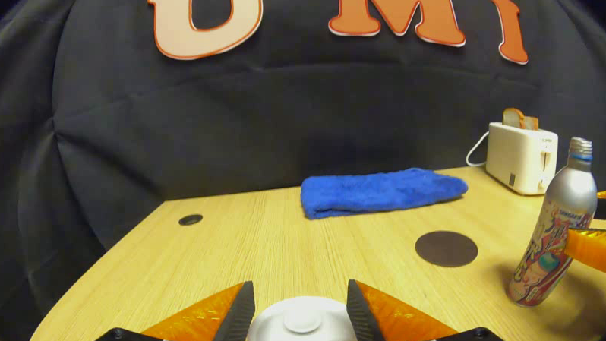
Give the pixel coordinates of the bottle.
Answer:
(550,243)

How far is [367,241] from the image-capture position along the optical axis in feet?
1.146

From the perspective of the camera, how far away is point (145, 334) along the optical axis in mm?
62

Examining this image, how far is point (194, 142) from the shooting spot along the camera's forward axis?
1.735 feet

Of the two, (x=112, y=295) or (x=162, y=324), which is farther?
(x=112, y=295)

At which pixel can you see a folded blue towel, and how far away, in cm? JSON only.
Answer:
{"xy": [379, 191], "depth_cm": 47.1}

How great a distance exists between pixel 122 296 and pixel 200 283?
12.5 cm

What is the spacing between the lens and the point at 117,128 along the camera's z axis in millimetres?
465

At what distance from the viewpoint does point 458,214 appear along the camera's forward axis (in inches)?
14.63

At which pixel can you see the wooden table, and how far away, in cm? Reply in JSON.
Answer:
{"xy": [265, 243], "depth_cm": 37.5}

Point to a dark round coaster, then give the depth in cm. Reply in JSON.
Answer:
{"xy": [446, 248], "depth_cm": 28.6}

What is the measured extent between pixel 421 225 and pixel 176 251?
42.6cm

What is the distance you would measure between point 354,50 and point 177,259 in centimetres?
57.0

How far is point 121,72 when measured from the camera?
42.1 cm

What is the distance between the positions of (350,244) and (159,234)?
14.96 inches

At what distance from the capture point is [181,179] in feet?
1.854

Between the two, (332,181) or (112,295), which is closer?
(112,295)

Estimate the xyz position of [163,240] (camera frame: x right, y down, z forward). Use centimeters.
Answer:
(-27.2, 15.1, 39.4)

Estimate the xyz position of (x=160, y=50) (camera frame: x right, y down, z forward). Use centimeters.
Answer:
(-33.1, -33.1, 42.7)

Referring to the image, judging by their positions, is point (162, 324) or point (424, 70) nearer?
point (162, 324)

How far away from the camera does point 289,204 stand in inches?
20.84
